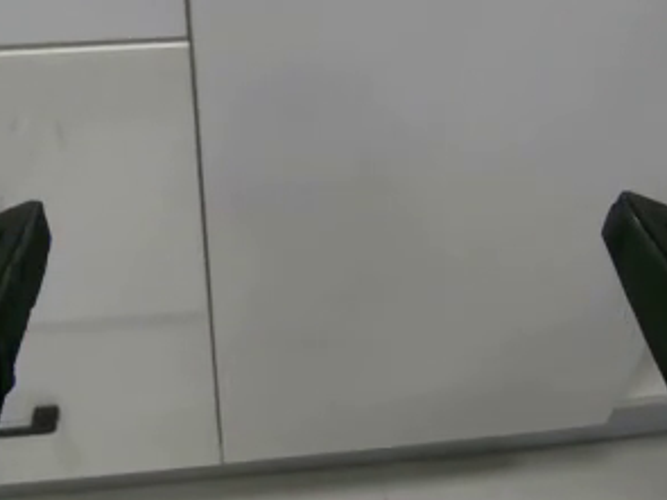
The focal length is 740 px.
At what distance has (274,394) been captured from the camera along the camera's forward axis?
2.154ft

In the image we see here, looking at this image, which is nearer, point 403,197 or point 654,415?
point 403,197

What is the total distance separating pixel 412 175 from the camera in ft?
1.736

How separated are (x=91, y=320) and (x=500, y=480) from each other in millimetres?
506

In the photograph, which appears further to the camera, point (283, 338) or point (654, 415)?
point (654, 415)

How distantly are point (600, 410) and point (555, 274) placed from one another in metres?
0.217

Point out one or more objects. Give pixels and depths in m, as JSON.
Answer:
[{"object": "closed door", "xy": [466, 123], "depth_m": 0.509}]

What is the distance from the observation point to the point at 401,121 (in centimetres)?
49.8

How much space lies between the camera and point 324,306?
595 millimetres

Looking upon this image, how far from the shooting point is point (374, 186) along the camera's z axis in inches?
20.82

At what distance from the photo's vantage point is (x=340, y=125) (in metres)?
0.492

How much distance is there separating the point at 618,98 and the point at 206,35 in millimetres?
278

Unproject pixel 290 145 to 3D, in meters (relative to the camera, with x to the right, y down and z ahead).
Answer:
(-0.030, -0.068, 0.495)

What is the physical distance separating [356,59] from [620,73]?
17.9 cm

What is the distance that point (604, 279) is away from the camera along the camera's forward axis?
2.074ft

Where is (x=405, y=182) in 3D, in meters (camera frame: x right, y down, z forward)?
(0.049, -0.047, 0.531)

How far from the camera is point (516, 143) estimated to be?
52.7 centimetres

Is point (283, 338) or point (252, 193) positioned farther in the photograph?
point (283, 338)
